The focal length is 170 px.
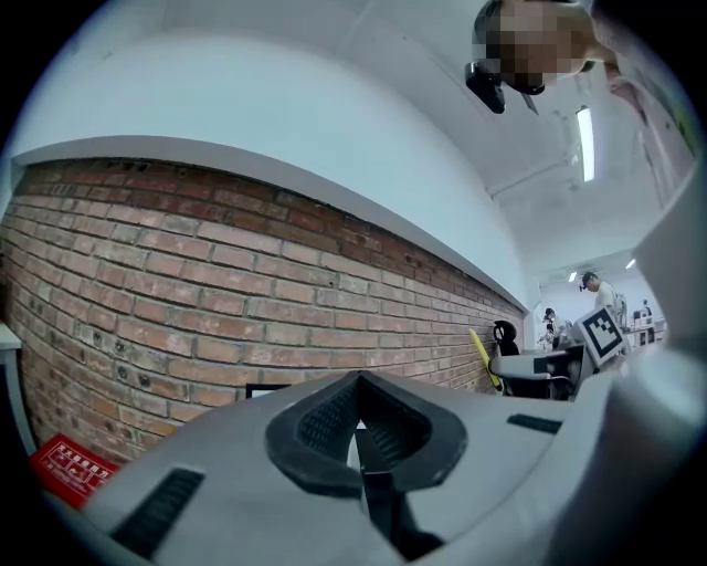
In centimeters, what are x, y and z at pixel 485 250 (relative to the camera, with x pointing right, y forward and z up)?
(89.7, 96.6, 23.7)

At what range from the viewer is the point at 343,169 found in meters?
0.433

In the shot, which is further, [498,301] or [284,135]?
[498,301]

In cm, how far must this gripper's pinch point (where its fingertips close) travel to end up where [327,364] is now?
38.8

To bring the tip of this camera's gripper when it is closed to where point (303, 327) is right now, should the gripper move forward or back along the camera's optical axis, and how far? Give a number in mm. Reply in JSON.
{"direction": "forward", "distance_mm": 325}

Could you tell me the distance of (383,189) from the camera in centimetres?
50.7

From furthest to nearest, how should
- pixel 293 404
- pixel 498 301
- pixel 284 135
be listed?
pixel 498 301
pixel 284 135
pixel 293 404

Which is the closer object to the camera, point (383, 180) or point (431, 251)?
point (383, 180)

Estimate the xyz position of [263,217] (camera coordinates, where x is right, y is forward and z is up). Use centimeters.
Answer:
(-26.7, 43.3, 19.8)

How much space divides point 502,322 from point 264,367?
1.468 meters

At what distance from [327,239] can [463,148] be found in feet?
7.351

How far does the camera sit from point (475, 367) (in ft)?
2.883

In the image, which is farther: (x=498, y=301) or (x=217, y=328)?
(x=498, y=301)

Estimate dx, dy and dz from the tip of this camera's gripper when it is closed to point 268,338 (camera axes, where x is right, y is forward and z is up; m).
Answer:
(-0.226, 0.275, -0.084)

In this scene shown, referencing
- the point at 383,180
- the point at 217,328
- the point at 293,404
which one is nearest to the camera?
the point at 293,404

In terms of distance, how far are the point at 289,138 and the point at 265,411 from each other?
0.574 m

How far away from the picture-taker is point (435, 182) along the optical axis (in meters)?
0.754

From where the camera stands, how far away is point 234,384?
31.7cm

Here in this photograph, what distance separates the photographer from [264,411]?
2.16 inches

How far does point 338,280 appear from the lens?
519 millimetres

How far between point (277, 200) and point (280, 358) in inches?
18.21

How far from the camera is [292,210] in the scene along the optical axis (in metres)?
0.481

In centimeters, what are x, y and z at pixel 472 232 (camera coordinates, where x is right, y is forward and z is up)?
(72.0, 87.9, 32.0)

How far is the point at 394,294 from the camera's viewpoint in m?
0.629

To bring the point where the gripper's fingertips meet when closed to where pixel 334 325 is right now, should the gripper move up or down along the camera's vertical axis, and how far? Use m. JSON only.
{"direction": "down", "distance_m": 0.067}

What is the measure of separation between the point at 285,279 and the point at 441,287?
28.92 inches

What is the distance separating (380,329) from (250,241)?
49.0cm
